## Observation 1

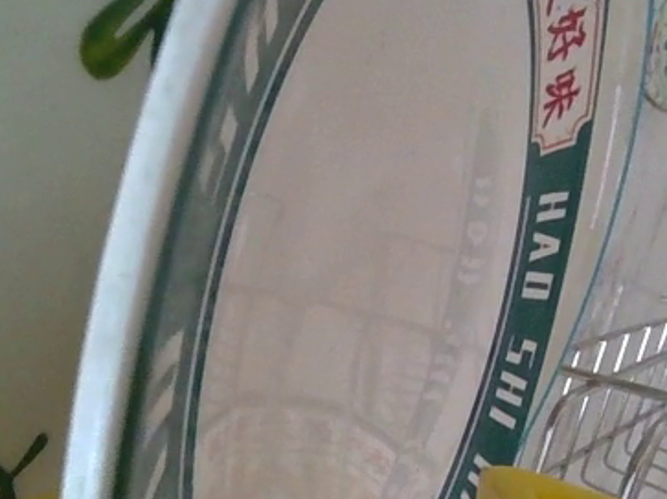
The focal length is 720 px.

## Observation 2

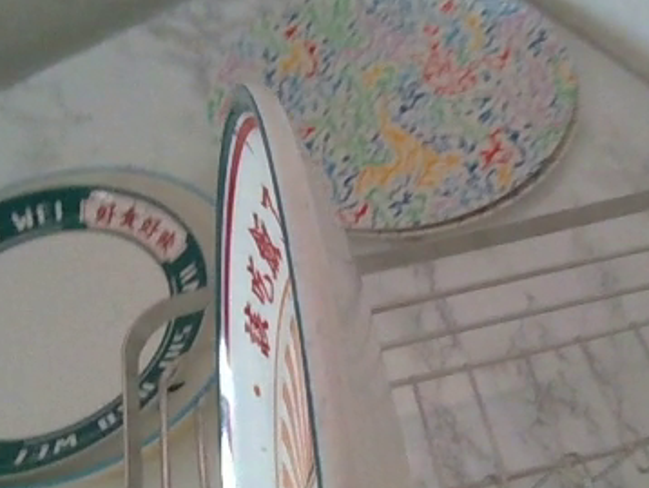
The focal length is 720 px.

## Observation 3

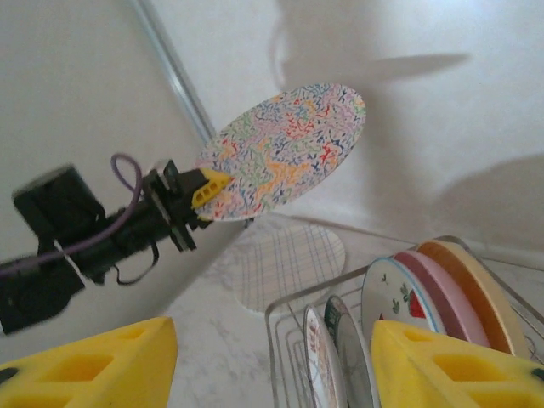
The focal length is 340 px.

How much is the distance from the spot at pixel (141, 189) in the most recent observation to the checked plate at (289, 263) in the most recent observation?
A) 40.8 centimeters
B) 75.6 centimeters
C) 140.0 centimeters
A
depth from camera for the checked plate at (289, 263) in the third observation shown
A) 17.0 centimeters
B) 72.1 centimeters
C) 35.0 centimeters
B
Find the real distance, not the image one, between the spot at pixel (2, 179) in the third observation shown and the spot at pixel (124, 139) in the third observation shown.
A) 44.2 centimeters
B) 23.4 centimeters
B
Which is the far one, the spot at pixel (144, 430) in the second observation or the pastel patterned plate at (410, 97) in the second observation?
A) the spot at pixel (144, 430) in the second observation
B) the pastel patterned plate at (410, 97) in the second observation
B
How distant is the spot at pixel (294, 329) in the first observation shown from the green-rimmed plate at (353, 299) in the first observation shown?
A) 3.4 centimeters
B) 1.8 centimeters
B
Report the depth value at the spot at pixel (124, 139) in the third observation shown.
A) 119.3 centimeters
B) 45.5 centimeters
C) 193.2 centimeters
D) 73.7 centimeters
D
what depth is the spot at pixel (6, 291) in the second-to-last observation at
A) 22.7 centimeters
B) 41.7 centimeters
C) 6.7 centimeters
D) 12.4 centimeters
B
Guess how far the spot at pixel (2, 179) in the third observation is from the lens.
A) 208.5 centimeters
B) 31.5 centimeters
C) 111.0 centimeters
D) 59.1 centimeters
D
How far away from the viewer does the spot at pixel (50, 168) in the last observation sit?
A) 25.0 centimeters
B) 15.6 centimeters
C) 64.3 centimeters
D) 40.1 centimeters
C
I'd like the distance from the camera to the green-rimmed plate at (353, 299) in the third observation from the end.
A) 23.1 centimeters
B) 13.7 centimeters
B
